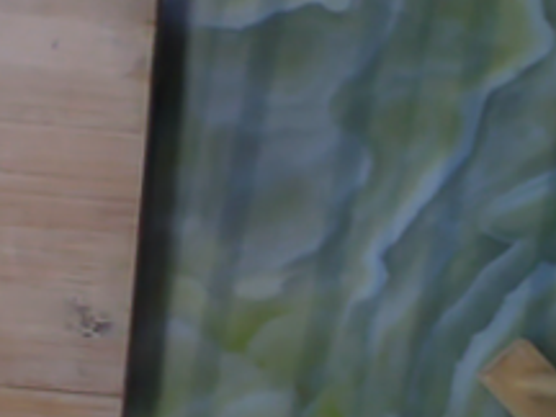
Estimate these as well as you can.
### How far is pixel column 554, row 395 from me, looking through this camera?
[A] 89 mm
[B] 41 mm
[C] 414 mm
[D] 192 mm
C

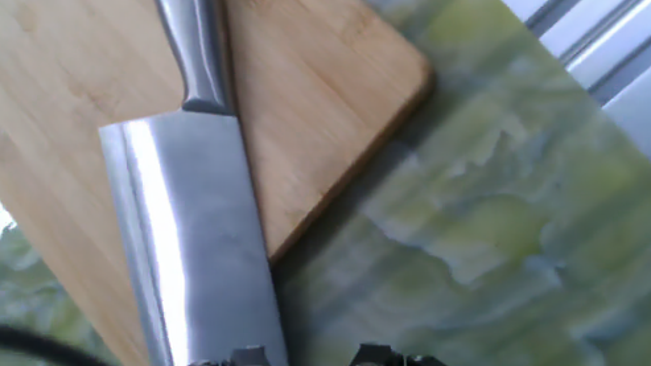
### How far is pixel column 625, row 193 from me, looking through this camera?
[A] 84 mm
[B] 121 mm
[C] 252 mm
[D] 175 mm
C

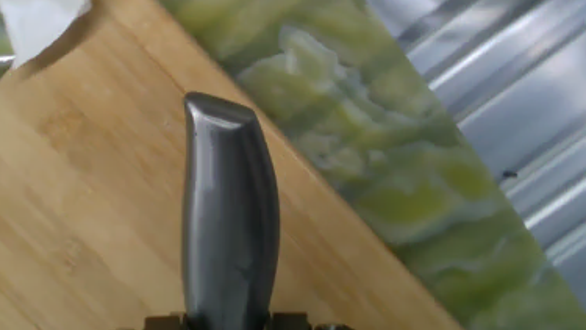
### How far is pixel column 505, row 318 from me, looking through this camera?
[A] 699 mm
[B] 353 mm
B

